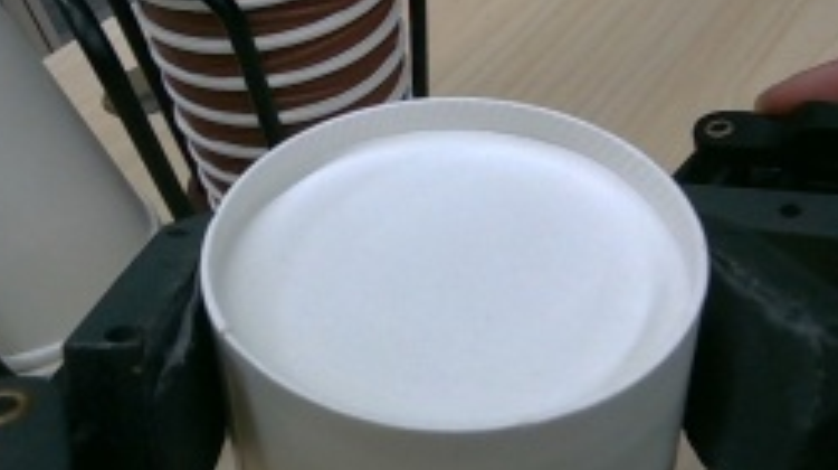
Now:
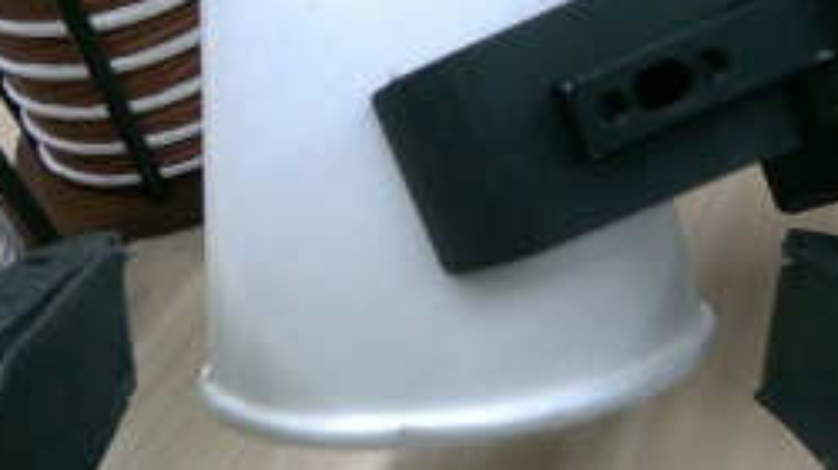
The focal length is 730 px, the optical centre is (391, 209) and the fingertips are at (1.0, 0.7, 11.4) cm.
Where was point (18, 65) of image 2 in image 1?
[194, 105]
